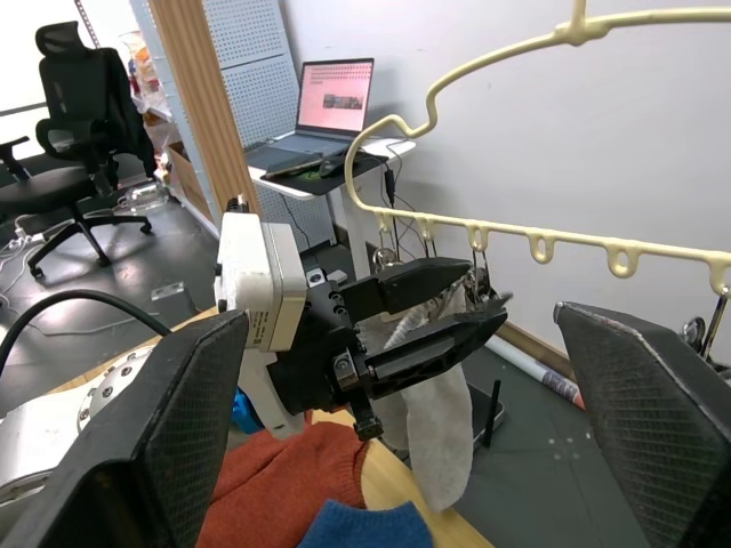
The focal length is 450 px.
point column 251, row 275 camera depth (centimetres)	14.2
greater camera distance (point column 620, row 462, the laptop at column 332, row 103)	laptop at column 332, row 103
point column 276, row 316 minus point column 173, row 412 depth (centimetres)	8.7
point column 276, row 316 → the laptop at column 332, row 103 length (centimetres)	124.8
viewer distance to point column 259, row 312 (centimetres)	14.7
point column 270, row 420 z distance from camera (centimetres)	20.6
